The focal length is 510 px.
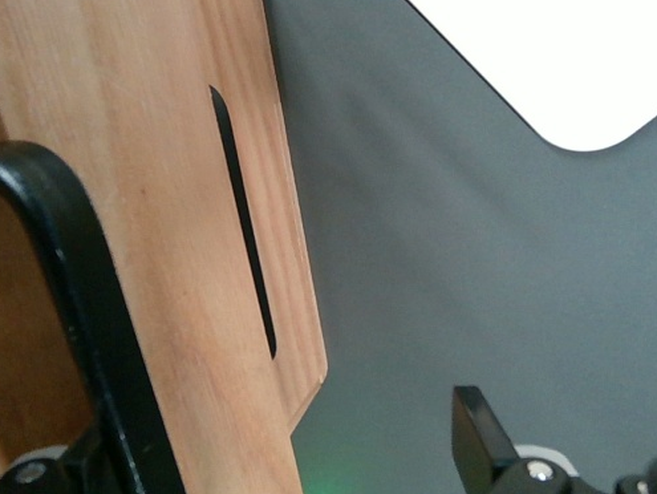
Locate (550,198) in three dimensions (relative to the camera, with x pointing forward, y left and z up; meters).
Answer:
(0.324, -0.141, 0.031)

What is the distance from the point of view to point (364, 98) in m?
0.345

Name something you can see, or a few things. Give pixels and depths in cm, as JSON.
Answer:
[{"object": "black bar handle", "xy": [84, 298], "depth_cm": 10.8}]

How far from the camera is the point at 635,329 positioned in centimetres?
33.6

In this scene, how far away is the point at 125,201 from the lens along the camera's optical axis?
6.17 inches

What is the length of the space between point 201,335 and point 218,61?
0.177 metres

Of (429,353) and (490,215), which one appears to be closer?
(490,215)

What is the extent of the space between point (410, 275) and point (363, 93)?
138 mm

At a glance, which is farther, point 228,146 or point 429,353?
point 429,353

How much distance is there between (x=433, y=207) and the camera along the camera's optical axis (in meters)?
0.357

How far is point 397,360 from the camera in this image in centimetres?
42.1

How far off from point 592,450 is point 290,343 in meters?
0.238

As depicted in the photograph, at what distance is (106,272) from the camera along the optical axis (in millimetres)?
114

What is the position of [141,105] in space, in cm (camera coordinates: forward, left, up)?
(16.1, 6.0, 4.5)

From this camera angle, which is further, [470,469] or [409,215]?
[409,215]

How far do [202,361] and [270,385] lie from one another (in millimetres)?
55

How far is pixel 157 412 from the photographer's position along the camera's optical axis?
12.7cm

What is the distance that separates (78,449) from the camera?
0.112 meters
